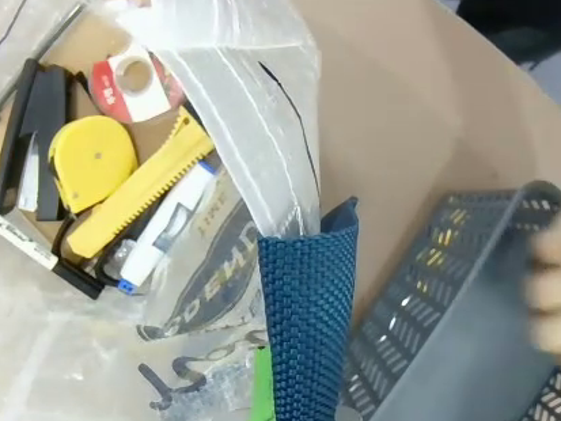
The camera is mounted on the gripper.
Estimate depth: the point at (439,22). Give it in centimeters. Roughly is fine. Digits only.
38

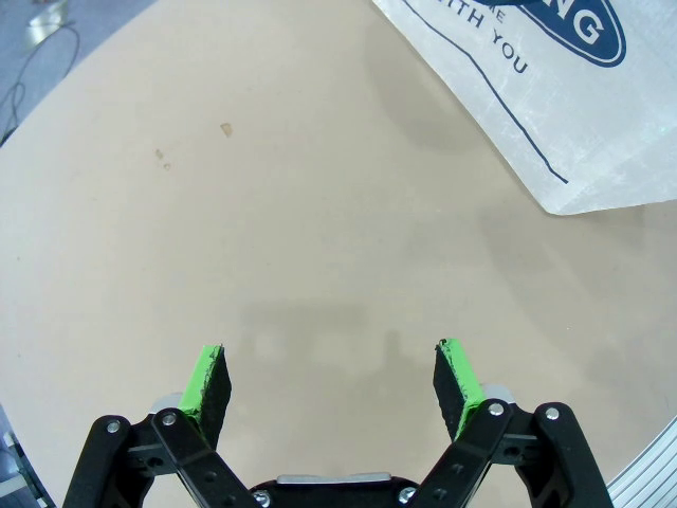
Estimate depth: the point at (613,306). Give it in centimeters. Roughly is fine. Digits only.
23

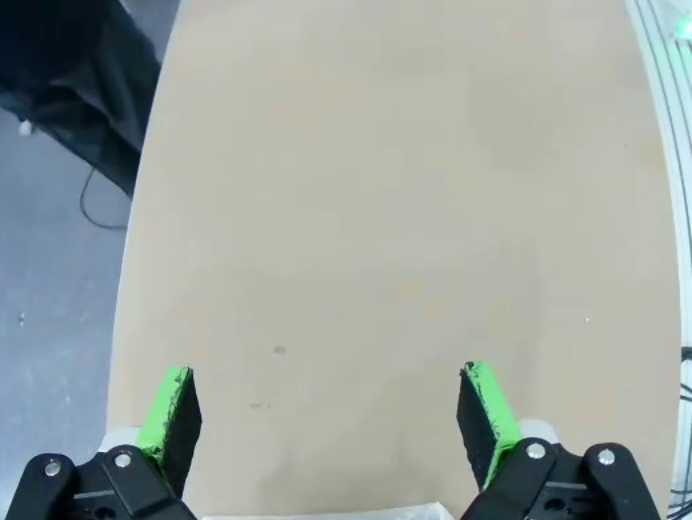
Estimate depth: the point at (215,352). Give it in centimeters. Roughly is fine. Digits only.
46

